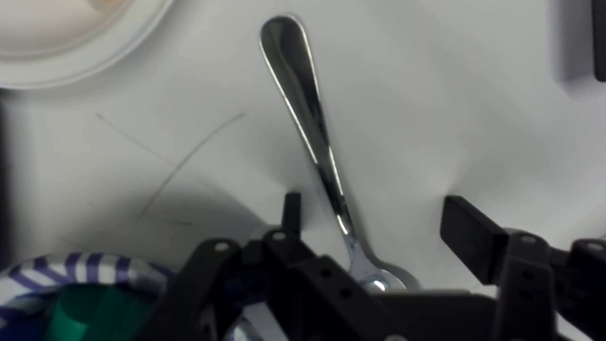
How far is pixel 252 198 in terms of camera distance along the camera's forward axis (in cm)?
17.1

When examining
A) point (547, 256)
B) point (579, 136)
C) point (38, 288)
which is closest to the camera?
point (547, 256)

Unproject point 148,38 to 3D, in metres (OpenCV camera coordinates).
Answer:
(-0.066, -0.057, 0.152)

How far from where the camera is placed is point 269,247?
4.54 inches

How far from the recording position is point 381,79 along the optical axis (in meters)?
0.15

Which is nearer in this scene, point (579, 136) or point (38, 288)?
point (38, 288)

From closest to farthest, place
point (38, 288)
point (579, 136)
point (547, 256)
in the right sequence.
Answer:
point (547, 256), point (38, 288), point (579, 136)

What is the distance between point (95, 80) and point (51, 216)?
73 millimetres

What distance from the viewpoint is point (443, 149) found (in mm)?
162

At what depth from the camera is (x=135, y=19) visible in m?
0.14

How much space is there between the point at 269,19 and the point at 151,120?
2.75 inches

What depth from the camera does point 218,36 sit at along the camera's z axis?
0.15 metres

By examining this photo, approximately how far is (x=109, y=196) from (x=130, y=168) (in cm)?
1.9

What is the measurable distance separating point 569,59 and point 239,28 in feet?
0.46

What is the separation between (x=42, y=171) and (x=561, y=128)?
0.24 meters

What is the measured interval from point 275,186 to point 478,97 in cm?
10.0

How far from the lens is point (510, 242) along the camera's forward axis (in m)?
0.12

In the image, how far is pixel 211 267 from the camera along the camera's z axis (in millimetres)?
103

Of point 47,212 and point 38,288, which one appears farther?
point 47,212

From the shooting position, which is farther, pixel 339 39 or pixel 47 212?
pixel 47 212

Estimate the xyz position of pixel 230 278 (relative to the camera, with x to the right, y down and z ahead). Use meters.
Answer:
(-0.022, 0.033, 0.108)

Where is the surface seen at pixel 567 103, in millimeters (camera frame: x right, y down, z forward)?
(116, -30, 155)

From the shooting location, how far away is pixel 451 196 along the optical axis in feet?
0.52
